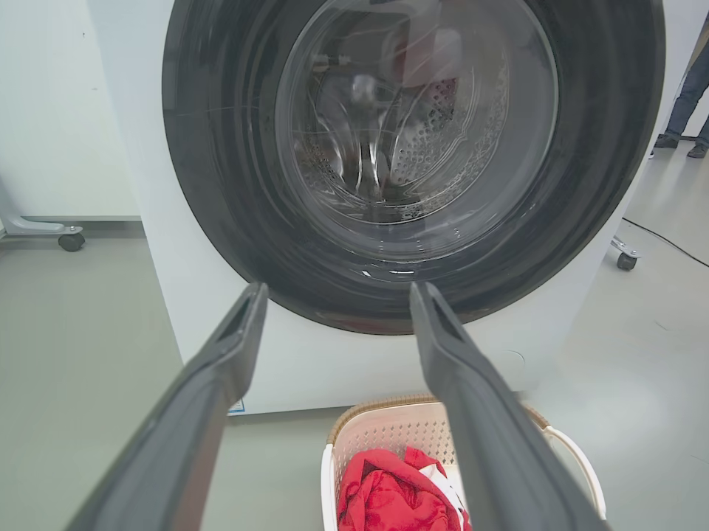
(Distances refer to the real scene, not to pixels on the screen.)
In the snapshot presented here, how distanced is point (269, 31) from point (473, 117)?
0.781ft

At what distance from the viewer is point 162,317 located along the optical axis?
31.14 inches

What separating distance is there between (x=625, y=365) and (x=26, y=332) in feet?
4.257

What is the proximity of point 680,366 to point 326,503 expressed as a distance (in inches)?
34.14

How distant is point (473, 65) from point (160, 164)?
0.338m

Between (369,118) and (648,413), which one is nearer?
(369,118)

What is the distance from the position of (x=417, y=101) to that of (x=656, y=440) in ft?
2.355

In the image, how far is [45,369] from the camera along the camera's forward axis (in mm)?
641

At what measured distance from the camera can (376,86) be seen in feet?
1.264

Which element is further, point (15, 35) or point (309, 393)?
point (15, 35)

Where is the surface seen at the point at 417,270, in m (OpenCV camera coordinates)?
(0.079, 0.006, 0.452)

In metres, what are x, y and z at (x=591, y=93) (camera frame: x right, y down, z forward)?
(0.237, -0.173, 0.369)

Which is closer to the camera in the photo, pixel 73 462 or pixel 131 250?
pixel 73 462

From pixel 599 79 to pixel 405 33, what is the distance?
0.640ft

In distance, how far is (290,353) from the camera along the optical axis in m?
0.519

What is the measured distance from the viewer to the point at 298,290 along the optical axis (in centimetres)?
43.0

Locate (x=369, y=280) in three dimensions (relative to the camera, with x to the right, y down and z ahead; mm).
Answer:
(19, 19, 444)

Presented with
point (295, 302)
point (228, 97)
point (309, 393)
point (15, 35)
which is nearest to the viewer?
point (228, 97)

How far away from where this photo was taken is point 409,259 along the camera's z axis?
1.489 feet

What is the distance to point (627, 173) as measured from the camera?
0.414 m

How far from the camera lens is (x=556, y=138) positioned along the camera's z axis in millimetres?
404

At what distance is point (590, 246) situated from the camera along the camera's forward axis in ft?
1.616

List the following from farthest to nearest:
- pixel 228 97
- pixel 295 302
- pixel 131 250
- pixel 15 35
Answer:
1. pixel 131 250
2. pixel 15 35
3. pixel 295 302
4. pixel 228 97
